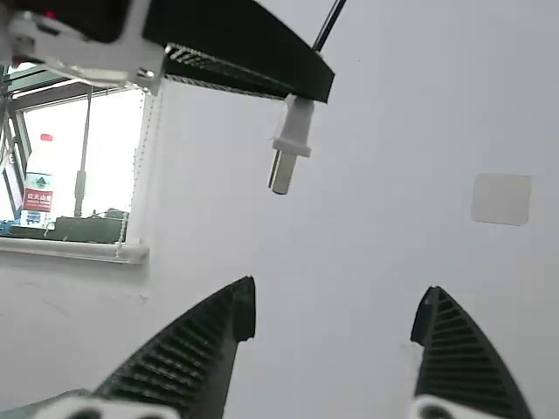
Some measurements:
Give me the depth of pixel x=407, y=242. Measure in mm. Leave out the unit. 480
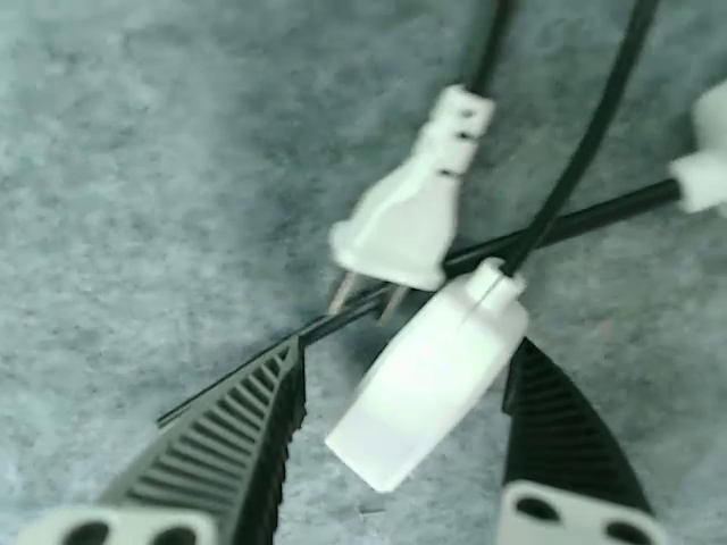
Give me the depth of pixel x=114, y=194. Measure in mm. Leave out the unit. 105
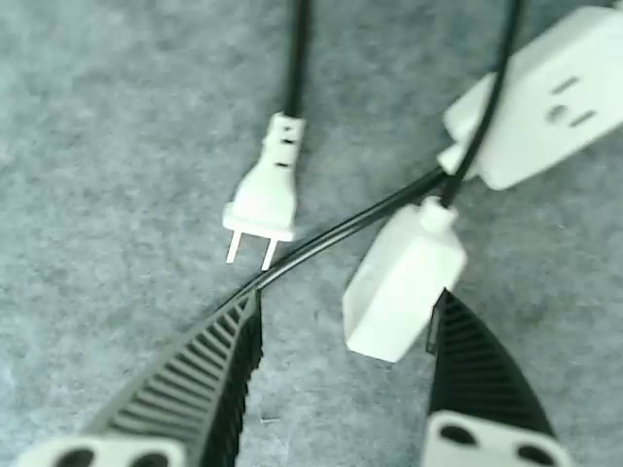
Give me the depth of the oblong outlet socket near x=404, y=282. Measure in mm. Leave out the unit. 141
